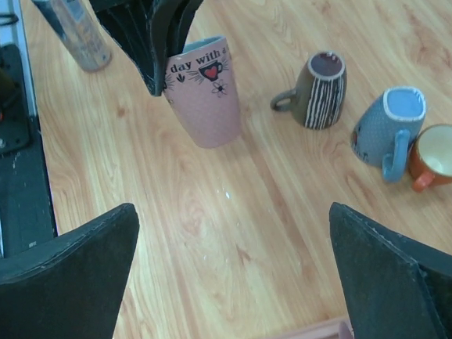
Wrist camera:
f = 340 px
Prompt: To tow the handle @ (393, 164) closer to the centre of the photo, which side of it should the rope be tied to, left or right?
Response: Left

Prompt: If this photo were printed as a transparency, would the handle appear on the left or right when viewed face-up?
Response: Right

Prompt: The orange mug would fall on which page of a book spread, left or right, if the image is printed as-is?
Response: Right

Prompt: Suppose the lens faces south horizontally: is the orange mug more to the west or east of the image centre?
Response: West

